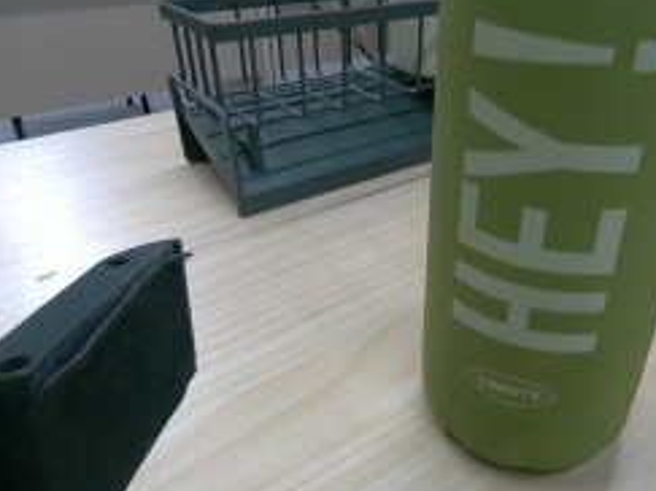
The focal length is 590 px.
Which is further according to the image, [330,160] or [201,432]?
[330,160]

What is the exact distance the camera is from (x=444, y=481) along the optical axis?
177 mm

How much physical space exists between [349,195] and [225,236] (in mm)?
78

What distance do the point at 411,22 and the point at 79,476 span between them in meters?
0.36

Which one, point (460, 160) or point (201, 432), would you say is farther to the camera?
point (201, 432)

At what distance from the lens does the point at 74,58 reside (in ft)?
4.88

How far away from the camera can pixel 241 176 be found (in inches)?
13.15

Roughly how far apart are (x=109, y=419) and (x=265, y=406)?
0.14m

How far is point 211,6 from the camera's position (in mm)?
361

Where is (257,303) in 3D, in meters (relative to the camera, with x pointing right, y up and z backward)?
(-0.030, -0.025, -0.263)

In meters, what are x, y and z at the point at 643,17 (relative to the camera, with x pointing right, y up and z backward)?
(0.059, 0.043, -0.101)

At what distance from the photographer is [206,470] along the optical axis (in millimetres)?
189

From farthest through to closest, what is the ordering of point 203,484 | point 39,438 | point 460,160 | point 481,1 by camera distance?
1. point 203,484
2. point 460,160
3. point 481,1
4. point 39,438

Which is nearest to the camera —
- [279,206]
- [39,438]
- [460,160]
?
[39,438]

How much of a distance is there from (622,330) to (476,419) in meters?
0.05

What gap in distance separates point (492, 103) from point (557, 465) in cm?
11.2

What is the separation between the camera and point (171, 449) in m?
0.20

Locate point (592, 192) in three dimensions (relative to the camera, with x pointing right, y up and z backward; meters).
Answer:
(0.057, 0.011, -0.120)

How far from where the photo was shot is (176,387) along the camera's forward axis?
9.8 cm

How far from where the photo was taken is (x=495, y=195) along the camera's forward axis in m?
0.13

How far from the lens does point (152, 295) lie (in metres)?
0.09

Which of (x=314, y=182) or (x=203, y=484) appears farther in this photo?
(x=314, y=182)

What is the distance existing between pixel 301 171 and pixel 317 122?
0.158 ft
